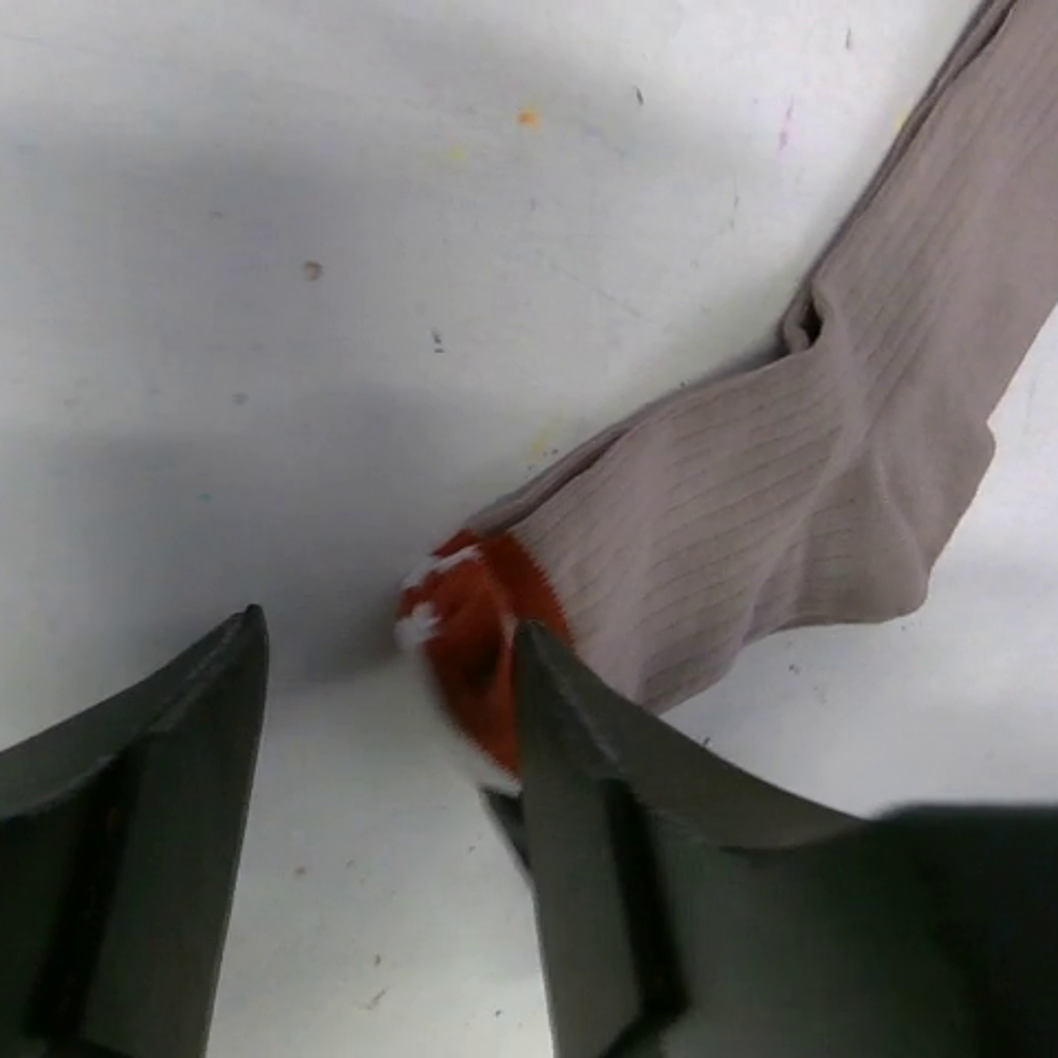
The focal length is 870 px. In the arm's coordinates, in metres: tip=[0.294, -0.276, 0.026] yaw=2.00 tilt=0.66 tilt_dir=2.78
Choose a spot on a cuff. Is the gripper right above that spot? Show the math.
Cuff: pixel (481, 640)
Spot straight below the gripper: (349, 596)
Offset right in the image ≈ 0.019 m
Offset up in the image ≈ -0.005 m
Image right, in the arm's axes = (cos(yaw), sin(yaw)) = (cos(2.00), sin(2.00)) = (-0.416, 0.909)
Image up, in the arm's axes = (-sin(yaw), cos(yaw)) = (-0.909, -0.416)
Move = offset right × image right + offset up × image up = 0.019 × (-0.416, 0.909) + (-0.005) × (-0.909, -0.416) = (-0.003, 0.019) m
Target = tip + move = (0.294, -0.276) + (-0.003, 0.019) = (0.291, -0.257) m
Length of the move = √((-0.003)² + 0.019²) = 0.019 m
Lined up (within 0.02 m)? 0.019 < 0.02, so yes
